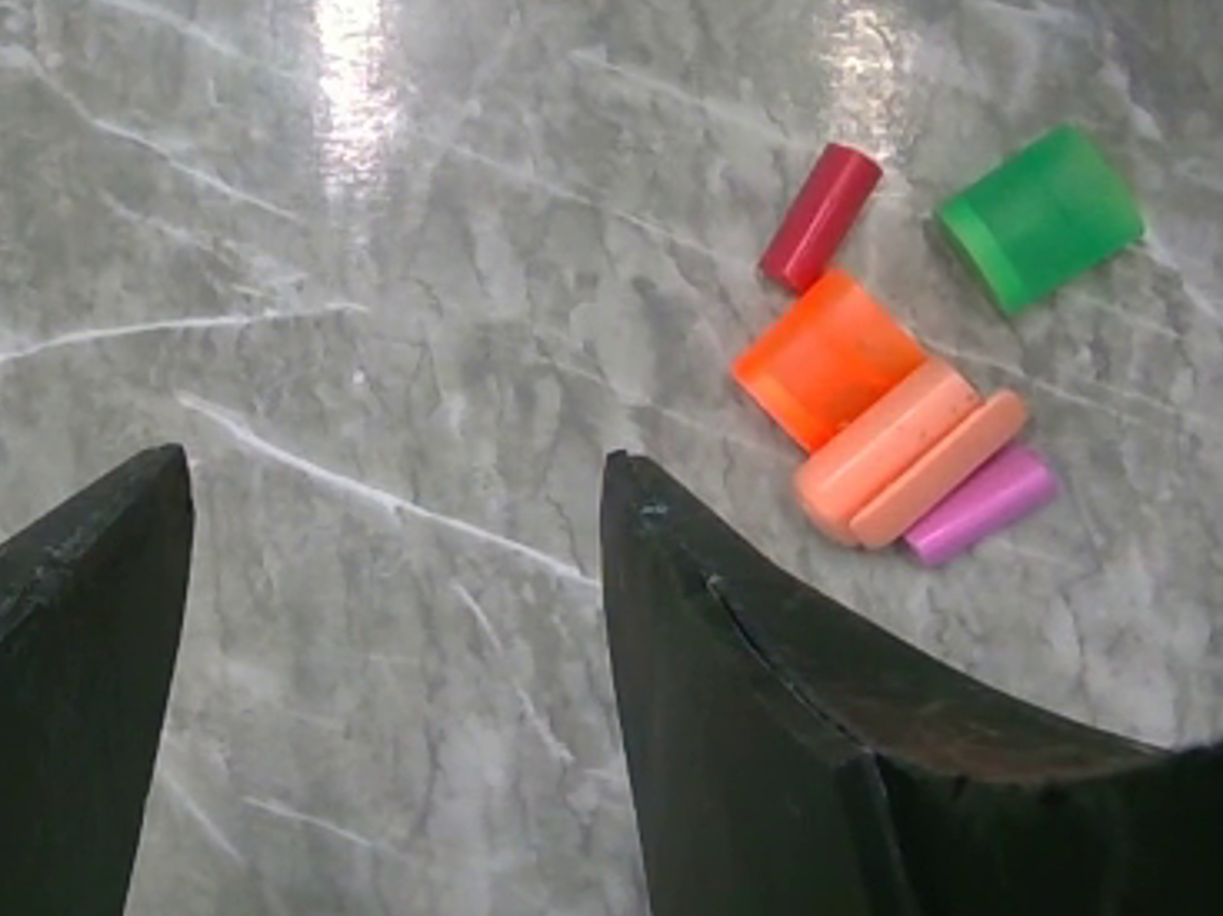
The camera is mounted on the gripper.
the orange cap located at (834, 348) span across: 31 millimetres.
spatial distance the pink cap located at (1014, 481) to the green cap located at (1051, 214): 53 millimetres.
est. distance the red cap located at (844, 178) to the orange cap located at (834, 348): 35 millimetres.
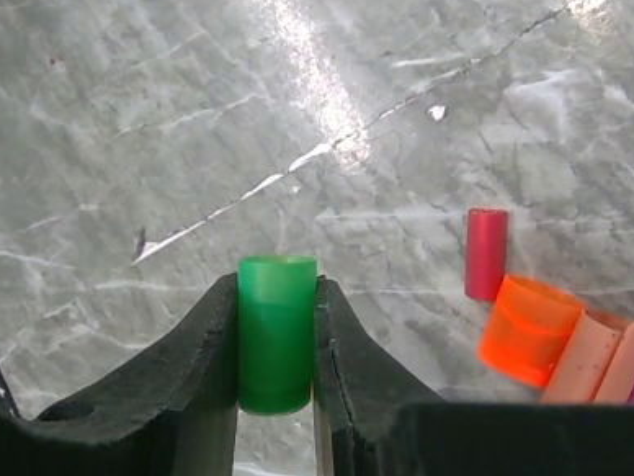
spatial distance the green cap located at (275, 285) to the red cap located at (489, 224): 111 millimetres.
